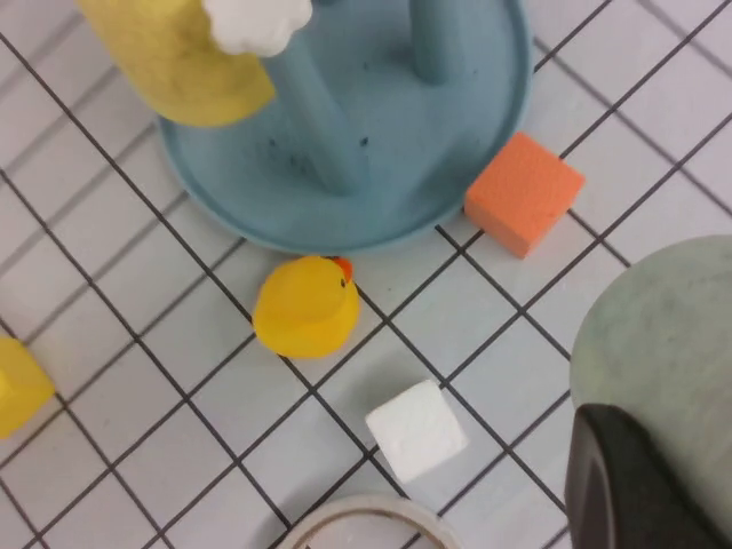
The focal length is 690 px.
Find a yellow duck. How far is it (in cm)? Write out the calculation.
Position in the image: (303, 307)
Edge pixels: (255, 307), (359, 307)
Apparent size = 359 - 255 = 104 px
True size ~ 4.8 cm
Depth = focal length * true size / apparent size = 690 * 4.8 / 104 = 31.8 cm
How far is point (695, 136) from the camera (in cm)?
32.8
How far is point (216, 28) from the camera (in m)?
0.21
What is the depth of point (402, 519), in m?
0.31
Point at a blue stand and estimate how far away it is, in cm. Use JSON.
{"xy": [344, 172], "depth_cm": 32.1}
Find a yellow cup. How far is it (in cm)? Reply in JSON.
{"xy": [184, 58], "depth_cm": 24.9}
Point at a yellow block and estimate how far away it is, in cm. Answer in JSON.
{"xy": [17, 383], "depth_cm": 32.0}
